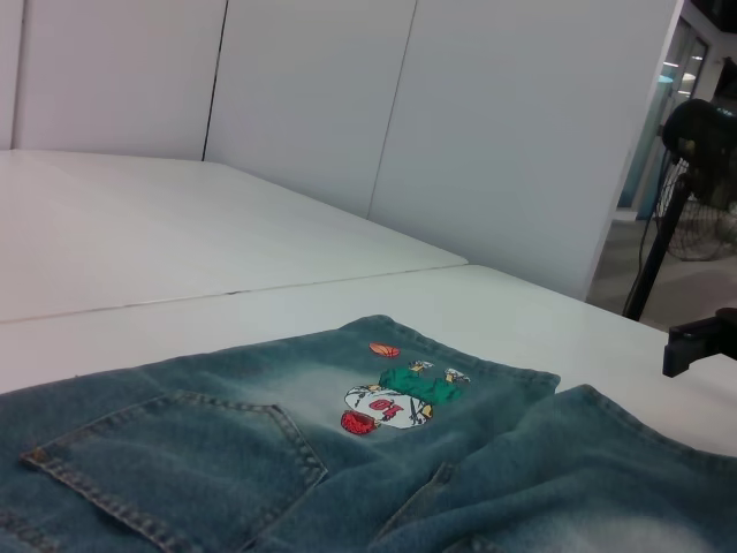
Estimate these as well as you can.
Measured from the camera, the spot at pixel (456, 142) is 1085 mm away.
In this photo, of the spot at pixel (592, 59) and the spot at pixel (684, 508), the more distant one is the spot at pixel (592, 59).
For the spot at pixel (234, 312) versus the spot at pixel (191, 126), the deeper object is the spot at pixel (191, 126).
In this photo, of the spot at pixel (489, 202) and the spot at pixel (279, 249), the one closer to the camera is the spot at pixel (279, 249).
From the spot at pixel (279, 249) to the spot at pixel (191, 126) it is 578 mm.
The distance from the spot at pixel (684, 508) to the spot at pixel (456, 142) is 732 mm.
